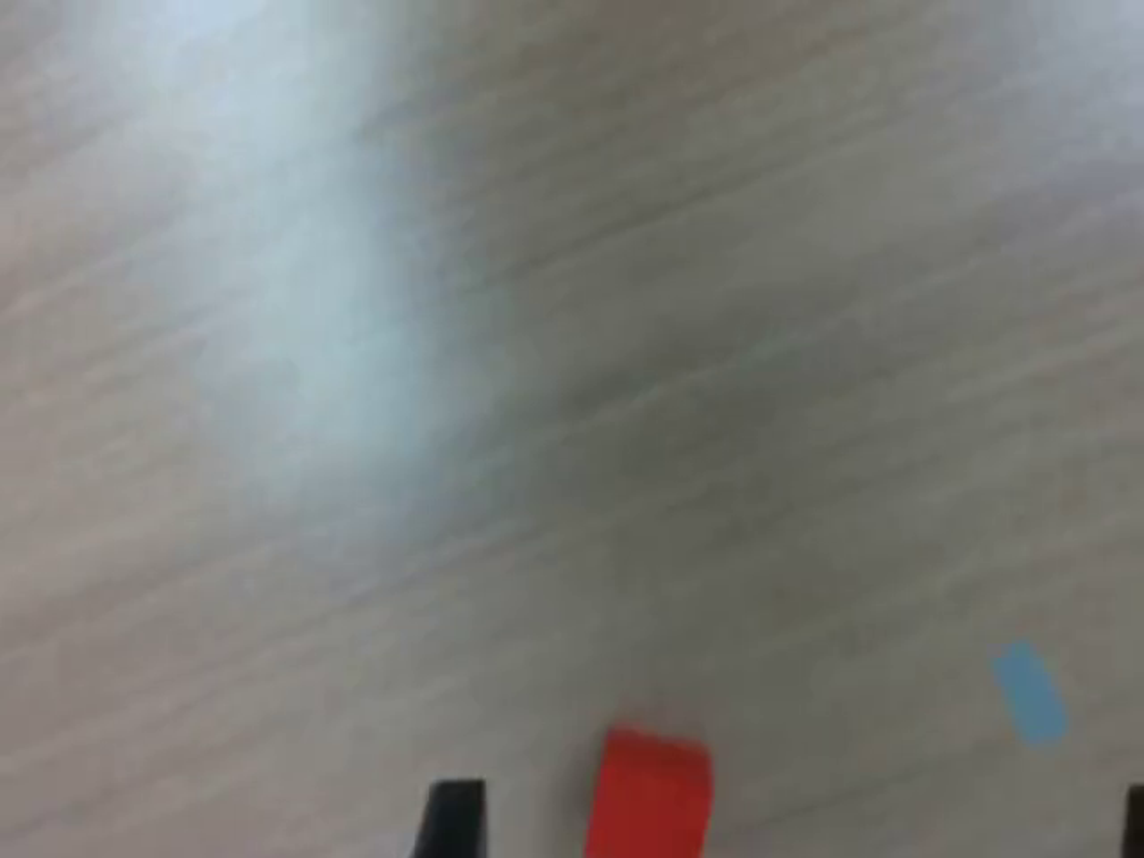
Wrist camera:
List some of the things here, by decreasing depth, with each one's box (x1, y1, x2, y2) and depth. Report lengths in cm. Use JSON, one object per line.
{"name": "blue tape piece", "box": [994, 642, 1069, 744], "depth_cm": 26.1}
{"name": "red block", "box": [585, 728, 713, 858], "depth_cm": 24.4}

